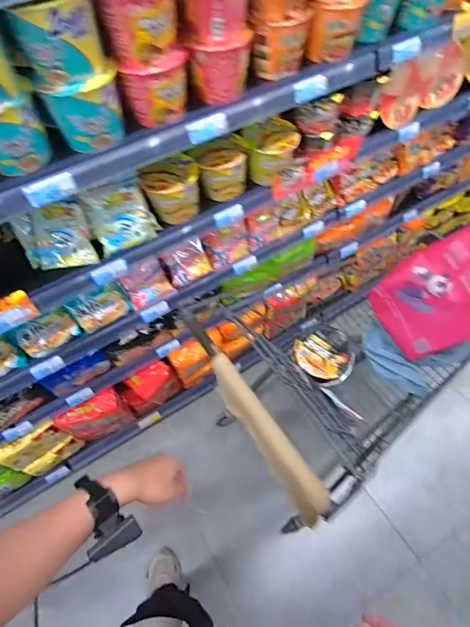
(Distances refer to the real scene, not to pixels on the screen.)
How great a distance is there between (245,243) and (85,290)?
1.578 ft

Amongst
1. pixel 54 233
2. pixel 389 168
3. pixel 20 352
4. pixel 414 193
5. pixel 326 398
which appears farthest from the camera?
pixel 414 193

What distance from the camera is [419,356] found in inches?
44.63

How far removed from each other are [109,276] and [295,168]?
0.544 meters

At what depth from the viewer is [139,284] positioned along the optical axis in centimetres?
104.8

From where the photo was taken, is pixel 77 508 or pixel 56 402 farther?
pixel 56 402

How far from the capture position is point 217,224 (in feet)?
3.189

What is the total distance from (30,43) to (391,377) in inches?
48.08

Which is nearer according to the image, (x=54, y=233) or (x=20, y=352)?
(x=54, y=233)

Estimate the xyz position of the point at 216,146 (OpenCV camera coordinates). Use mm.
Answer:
(-46, -418, 946)

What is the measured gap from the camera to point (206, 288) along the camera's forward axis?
3.816ft

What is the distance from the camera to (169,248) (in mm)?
959

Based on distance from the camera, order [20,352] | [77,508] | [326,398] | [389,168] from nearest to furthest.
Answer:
[77,508] < [20,352] < [326,398] < [389,168]

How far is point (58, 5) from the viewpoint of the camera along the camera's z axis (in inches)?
20.38

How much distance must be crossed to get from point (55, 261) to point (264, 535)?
1.156m

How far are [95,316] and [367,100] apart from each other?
898mm

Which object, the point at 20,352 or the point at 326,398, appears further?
the point at 326,398

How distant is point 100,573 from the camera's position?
1223 mm

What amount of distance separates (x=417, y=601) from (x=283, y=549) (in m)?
0.484

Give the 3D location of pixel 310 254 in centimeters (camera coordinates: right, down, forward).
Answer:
(26.8, -21.0, 134.0)

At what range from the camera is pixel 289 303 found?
1.480m

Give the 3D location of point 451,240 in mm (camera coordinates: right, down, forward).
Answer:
(593, -201, 1035)

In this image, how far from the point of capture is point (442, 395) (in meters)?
1.573
